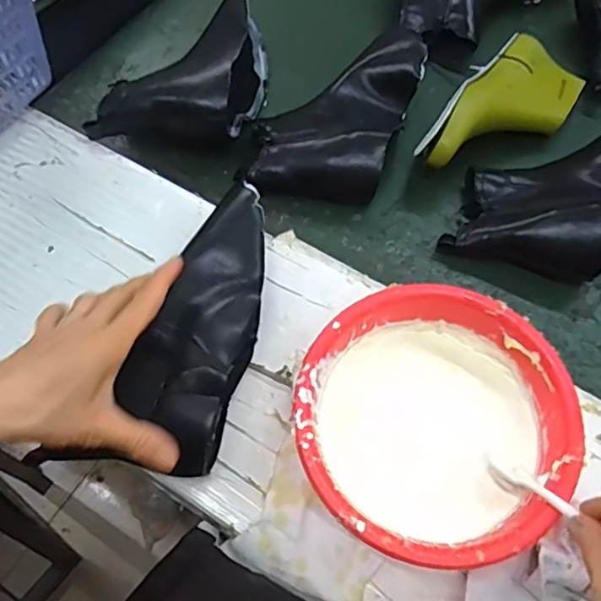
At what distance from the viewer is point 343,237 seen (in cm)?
59.3

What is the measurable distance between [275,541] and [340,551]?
4.8 cm

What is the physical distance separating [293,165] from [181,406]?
0.916 feet

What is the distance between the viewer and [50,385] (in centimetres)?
35.9

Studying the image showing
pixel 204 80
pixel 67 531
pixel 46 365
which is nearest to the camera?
pixel 46 365

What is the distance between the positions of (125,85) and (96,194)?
125 mm

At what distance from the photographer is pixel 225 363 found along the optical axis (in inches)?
16.99

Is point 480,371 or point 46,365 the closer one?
point 46,365

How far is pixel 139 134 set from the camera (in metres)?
0.602

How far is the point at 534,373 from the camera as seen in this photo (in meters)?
0.425

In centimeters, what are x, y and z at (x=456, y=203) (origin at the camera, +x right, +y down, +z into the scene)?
(16.5, -10.2, 61.5)

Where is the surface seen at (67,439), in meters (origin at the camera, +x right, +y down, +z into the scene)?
(-0.147, 0.087, 0.367)

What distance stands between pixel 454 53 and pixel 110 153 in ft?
1.393

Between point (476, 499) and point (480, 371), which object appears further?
point (480, 371)

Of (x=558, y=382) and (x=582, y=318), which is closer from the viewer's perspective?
(x=558, y=382)

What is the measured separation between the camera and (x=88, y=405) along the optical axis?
37.8 centimetres

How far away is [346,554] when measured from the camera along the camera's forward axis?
1.398 ft

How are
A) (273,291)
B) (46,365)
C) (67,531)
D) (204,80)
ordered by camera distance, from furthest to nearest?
(67,531) → (204,80) → (273,291) → (46,365)

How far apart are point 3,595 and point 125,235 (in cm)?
90.4

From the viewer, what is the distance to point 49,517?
1160 millimetres

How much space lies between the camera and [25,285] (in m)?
0.532

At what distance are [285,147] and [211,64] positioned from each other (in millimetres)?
117

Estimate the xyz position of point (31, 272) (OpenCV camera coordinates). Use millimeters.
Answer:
(-250, -26, 541)
